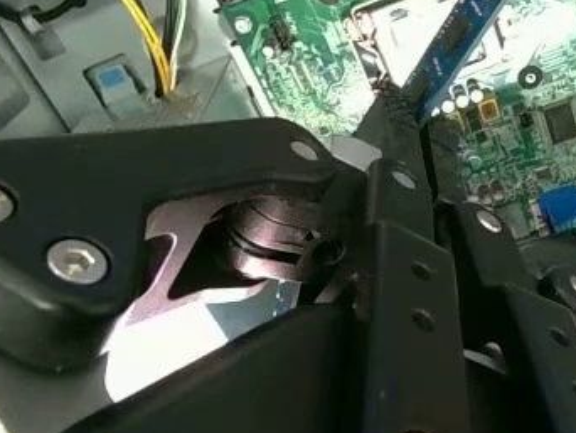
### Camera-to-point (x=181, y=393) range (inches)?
It's 2.7 inches away.

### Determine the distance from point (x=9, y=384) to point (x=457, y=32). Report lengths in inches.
It's about 5.1 inches.

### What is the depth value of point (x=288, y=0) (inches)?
Close to 12.0 inches.

